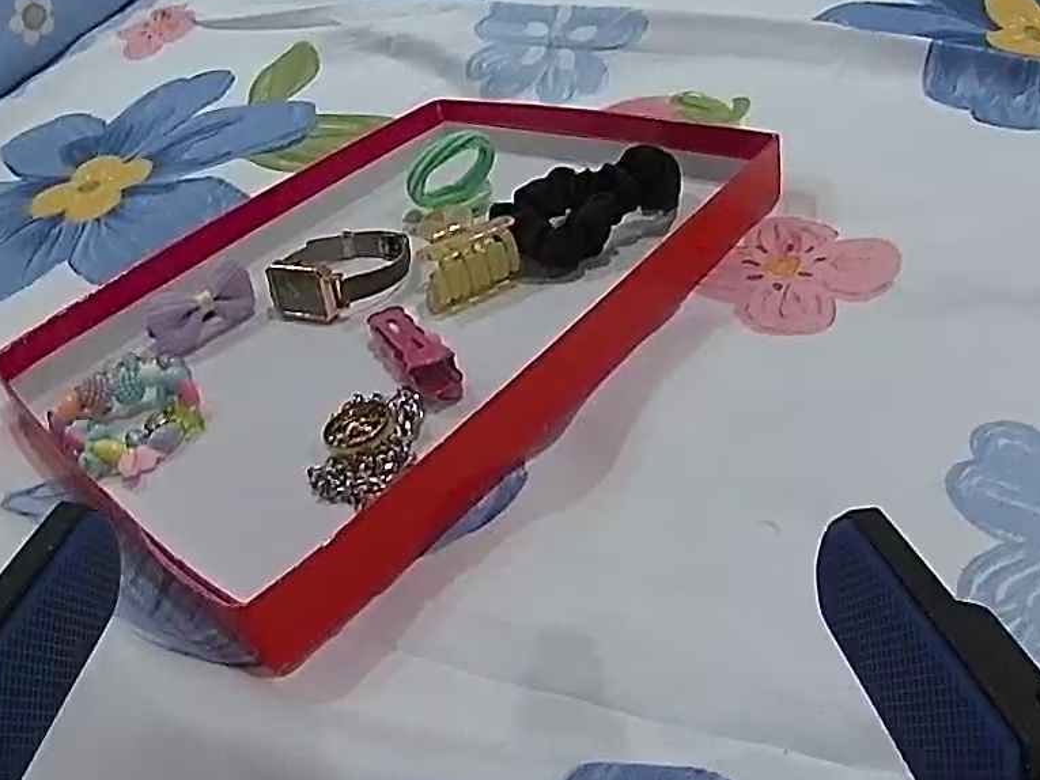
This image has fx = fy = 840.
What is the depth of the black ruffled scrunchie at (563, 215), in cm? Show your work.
Real size ≈ 7.5 cm
Edge pixels: (516, 247), (670, 154)
Apparent size = √((670 - 516)² + (247 - 154)²) = 180 px
Distance from the camera = focal length · real size / apparent size = 840 · 7.5 / 180 = 35.0 cm
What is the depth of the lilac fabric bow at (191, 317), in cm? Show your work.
Real size ≈ 5.0 cm
Edge pixels: (153, 340), (251, 282)
Apparent size = √((251 - 153)² + (340 - 282)²) = 114 px
Distance from the camera = focal length · real size / apparent size = 840 · 5.0 / 114 = 36.8 cm
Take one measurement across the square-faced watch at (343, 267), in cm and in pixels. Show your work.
Real size ≈ 6.8 cm
Edge pixels: (274, 307), (403, 234)
Apparent size = √((403 - 274)² + (307 - 234)²) = 148 px
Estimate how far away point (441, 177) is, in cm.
41.6
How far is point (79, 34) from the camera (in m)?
0.71
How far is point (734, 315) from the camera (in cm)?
28.8
